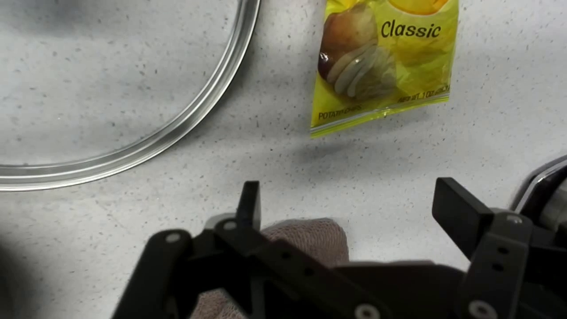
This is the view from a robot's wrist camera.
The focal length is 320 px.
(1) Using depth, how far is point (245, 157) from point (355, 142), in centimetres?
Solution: 10.0cm
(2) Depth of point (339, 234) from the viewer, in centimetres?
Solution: 31.5cm
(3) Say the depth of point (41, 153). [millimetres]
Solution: 211mm
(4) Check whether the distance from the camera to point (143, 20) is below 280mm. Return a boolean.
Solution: true
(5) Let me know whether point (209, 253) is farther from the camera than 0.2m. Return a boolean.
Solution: false
